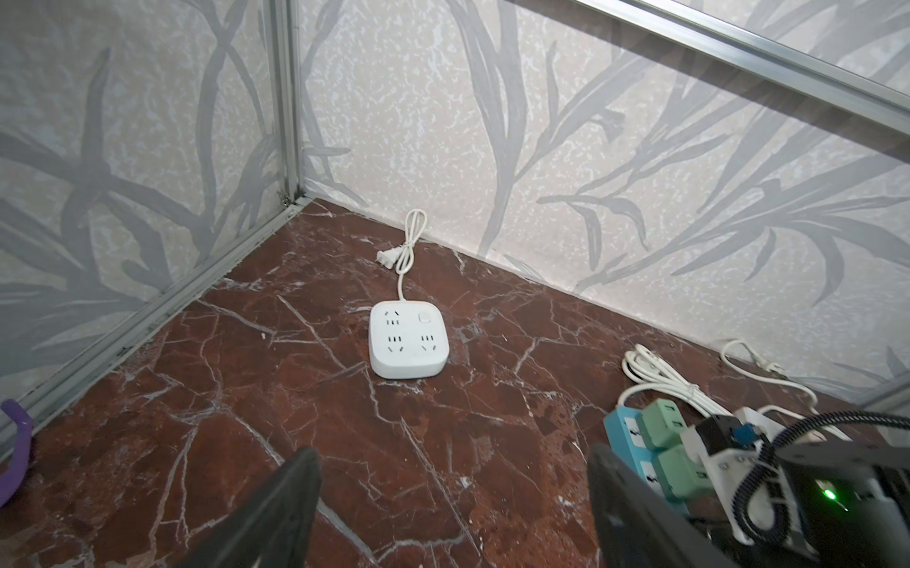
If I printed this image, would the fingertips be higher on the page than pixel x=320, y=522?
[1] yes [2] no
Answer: [1] yes
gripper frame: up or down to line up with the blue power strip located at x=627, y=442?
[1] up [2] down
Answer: [2] down
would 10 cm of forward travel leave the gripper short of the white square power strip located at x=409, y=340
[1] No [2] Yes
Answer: [2] Yes
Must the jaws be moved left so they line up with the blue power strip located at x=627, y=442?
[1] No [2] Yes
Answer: [1] No
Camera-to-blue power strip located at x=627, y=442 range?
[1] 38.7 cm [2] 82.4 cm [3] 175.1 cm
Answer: [1] 38.7 cm
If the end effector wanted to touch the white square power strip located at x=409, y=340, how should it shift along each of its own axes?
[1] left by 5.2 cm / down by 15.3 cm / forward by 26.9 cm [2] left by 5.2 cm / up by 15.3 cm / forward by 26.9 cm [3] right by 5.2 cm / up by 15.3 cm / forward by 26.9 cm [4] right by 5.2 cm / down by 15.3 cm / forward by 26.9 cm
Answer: [1] left by 5.2 cm / down by 15.3 cm / forward by 26.9 cm
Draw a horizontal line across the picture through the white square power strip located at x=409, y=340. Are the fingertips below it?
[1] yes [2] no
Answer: [1] yes
